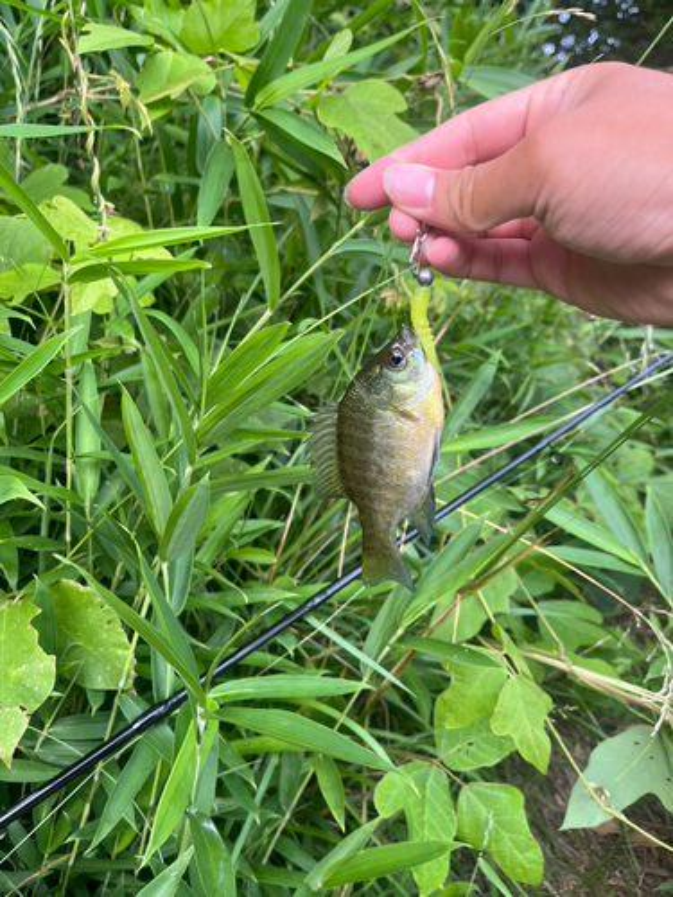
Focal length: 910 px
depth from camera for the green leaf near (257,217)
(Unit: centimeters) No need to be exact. approximately 56 centimeters
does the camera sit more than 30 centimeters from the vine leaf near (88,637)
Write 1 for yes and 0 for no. 1
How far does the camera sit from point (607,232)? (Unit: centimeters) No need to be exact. approximately 48 centimeters
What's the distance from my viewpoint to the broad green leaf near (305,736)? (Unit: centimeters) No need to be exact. approximately 46 centimeters
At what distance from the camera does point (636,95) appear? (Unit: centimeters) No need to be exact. approximately 46 centimeters
